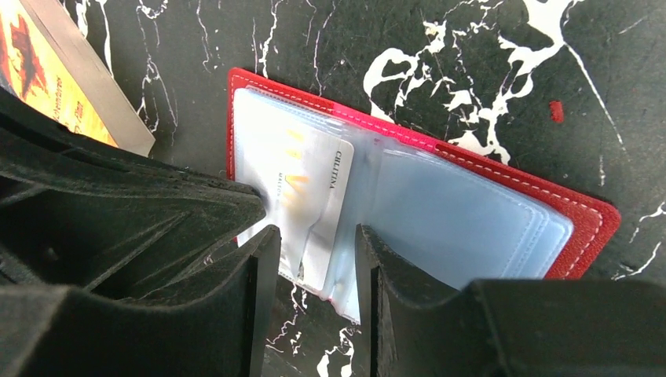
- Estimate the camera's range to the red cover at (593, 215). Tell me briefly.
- Close to 10.2 cm.
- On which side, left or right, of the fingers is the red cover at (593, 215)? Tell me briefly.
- From what I can see, right.
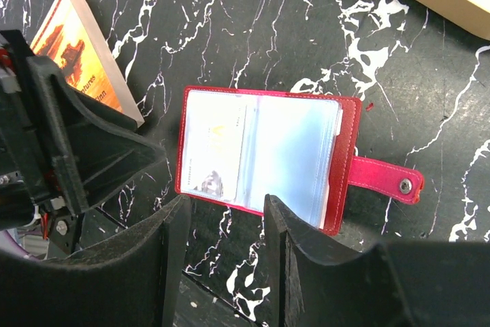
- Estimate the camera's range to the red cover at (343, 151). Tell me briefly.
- Close to 21.3 cm.
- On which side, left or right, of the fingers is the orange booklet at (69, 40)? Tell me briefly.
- From what I can see, left.
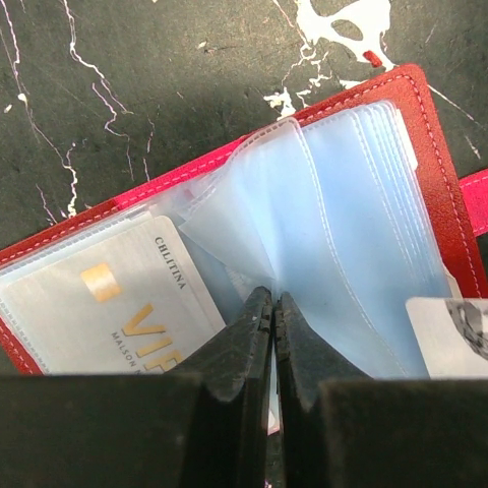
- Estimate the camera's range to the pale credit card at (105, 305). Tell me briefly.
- Close to 13.6 cm.
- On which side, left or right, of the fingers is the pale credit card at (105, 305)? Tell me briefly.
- From what I can see, left.
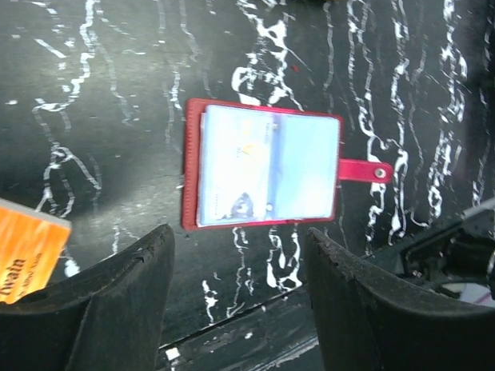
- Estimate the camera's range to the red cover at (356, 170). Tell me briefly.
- Close to 36.1 cm.
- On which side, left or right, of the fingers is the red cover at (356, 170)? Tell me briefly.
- From what I can see, right.
